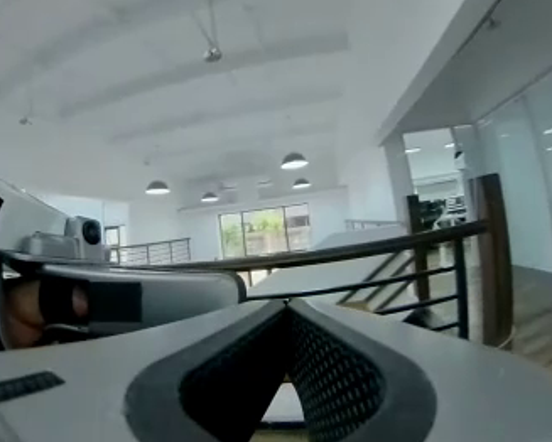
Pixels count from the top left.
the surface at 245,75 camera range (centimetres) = 384
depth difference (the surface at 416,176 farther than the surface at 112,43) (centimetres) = 114
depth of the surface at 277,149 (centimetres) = 634
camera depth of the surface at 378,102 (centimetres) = 265
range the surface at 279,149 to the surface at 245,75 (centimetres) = 265
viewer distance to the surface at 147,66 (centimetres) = 334
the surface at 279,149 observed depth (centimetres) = 634
